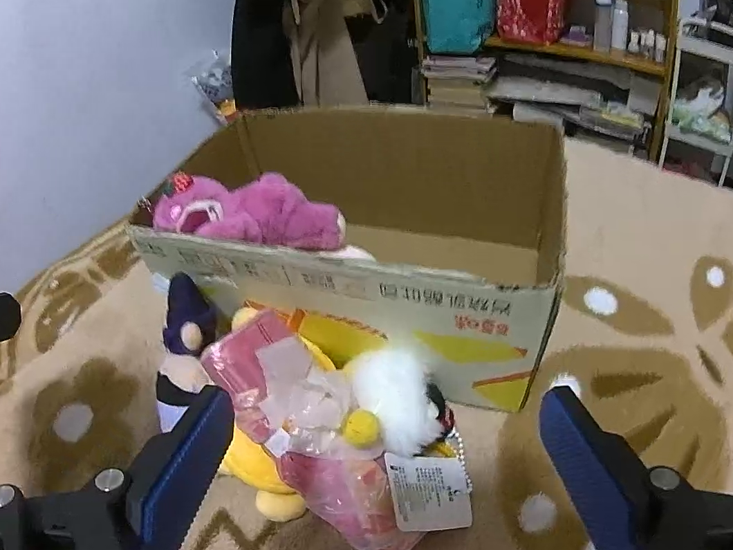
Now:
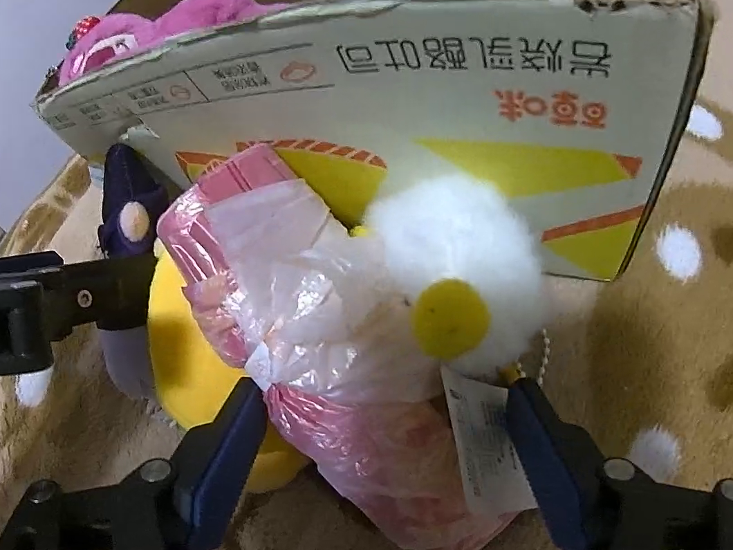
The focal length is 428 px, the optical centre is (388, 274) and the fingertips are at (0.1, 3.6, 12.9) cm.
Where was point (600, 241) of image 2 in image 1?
[506, 389]
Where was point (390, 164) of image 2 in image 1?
[390, 338]
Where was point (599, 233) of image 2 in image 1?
[505, 384]
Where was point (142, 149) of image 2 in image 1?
[211, 287]
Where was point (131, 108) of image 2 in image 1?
[226, 267]
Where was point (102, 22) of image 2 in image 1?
[196, 184]
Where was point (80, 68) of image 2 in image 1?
[179, 218]
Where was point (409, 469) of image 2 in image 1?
[365, 497]
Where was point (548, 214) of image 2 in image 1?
[476, 373]
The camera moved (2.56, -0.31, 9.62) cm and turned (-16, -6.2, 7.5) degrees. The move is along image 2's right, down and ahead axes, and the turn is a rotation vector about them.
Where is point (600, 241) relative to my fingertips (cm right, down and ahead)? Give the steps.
Match in image 1: (506, 389)
Lens distortion: too large to triangulate
Estimated depth ≈ 11.6 cm
Right of the camera ≈ 6.3 cm
Down from the camera ≈ -1.0 cm
From the fingertips = (right, down, depth) - fingertips = (6.3, -1.0, 11.6) - (0.1, 3.6, 12.9) = (6.2, -4.6, -1.3) cm
Is that point where the fingertips would close? no
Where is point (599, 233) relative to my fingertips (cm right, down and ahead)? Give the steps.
Match in image 1: (505, 384)
Lens distortion: too large to triangulate
Estimated depth ≈ 11.3 cm
Right of the camera ≈ 6.1 cm
Down from the camera ≈ -1.2 cm
From the fingertips = (right, down, depth) - fingertips = (6.1, -1.2, 11.3) - (0.1, 3.6, 12.9) = (6.0, -4.8, -1.6) cm
Is that point where the fingertips would close? no
